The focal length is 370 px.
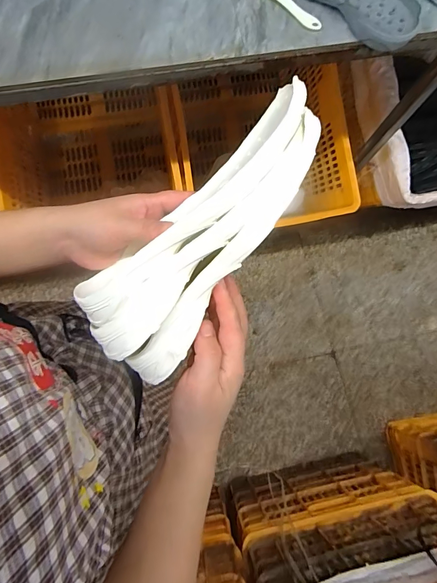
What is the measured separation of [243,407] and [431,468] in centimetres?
55.7

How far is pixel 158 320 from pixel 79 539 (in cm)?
14.9

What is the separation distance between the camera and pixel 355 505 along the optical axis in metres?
0.95

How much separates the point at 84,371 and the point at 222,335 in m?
0.23

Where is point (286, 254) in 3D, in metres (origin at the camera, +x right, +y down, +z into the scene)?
(0.258, -0.155, 1.421)

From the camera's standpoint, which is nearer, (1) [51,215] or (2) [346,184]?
(1) [51,215]

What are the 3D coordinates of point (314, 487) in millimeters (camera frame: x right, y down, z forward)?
(258, 518, 1110)

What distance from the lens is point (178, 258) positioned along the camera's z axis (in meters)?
0.29

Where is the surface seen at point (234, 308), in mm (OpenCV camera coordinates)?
(12, 11, 305)

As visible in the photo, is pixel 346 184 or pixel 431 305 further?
pixel 431 305

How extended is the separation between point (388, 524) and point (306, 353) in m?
0.55

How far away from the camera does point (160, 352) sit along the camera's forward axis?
30.9cm

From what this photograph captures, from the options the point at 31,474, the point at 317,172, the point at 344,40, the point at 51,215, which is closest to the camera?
the point at 31,474

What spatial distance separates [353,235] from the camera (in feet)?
4.88

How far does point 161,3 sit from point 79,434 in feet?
1.94

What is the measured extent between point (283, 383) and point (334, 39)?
1081mm

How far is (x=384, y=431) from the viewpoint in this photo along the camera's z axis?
131.1cm

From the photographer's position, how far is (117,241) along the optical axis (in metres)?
0.33

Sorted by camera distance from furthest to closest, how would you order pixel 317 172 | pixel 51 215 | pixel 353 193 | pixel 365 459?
1. pixel 365 459
2. pixel 317 172
3. pixel 353 193
4. pixel 51 215

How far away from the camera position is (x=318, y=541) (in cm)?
88.1

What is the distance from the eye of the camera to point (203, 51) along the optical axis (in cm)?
50.6

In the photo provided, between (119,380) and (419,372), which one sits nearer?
(119,380)

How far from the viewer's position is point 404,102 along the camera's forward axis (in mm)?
765
